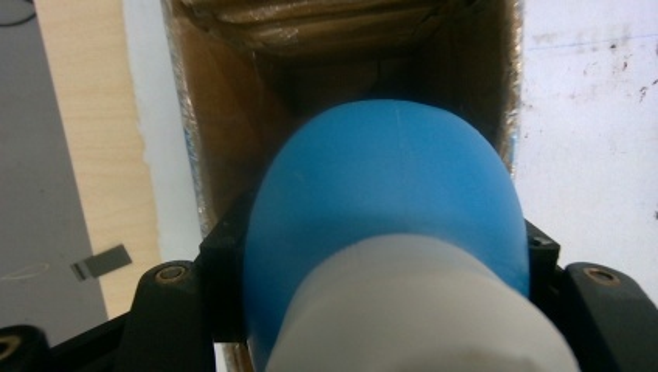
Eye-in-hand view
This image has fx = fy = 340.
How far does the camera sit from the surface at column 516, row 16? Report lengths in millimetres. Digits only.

94

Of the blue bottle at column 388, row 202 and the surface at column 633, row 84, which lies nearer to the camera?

blue bottle at column 388, row 202

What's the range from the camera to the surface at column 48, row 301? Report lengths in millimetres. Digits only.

1081

